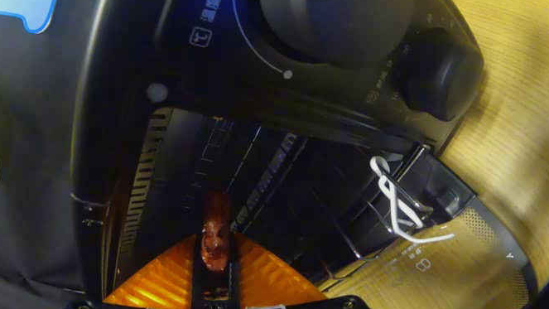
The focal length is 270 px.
- Judging by depth only, is the spot at (131, 306) nearer to the viewer than the spot at (28, 234)?
- Yes.
- How far is the spot at (227, 259) located from the spot at (28, 234)?
- 68.0 cm.
- The spot at (64, 210) — depth?
- 43.2 cm.
- How much farther away does the spot at (44, 27) sit than the spot at (227, 259)?
- 13.1 cm.
- Quick check: how far is the spot at (64, 210) from the spot at (183, 301)?
- 55.3 cm.
- Give the depth of the spot at (183, 301) relative to the camera.
- 7.6 cm.
